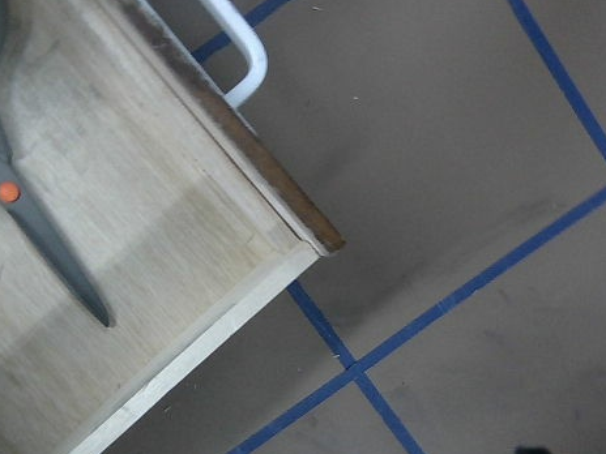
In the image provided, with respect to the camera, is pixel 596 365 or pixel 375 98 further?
pixel 596 365

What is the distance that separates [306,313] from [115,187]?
184 mm

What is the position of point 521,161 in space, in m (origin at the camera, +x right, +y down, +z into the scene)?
(0.156, -0.047, 0.440)

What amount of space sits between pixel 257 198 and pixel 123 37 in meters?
0.106

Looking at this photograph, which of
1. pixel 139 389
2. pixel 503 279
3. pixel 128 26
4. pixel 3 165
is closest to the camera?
pixel 128 26

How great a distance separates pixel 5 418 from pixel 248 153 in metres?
0.186

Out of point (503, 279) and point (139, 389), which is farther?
point (503, 279)

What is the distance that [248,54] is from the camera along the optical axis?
0.280 m

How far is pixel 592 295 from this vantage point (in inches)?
17.86

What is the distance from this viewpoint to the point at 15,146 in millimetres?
295

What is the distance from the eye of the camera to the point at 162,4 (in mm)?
410

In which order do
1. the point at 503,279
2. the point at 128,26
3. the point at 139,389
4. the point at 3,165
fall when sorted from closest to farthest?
the point at 128,26, the point at 139,389, the point at 3,165, the point at 503,279

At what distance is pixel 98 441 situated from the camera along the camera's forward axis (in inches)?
10.14

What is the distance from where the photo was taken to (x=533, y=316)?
451 mm

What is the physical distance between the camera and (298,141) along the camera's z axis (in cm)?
42.6

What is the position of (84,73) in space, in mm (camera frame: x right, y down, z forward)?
(-109, -76, 300)

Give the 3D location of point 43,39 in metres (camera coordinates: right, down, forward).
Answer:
(-0.128, -0.092, 0.296)

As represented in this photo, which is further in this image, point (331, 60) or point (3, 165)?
point (331, 60)

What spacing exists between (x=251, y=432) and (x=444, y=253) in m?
0.192

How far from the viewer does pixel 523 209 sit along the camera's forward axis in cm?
44.3

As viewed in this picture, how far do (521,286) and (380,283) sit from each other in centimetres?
10.4

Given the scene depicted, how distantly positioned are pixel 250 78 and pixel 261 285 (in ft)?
0.311

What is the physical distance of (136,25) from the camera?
0.794 feet
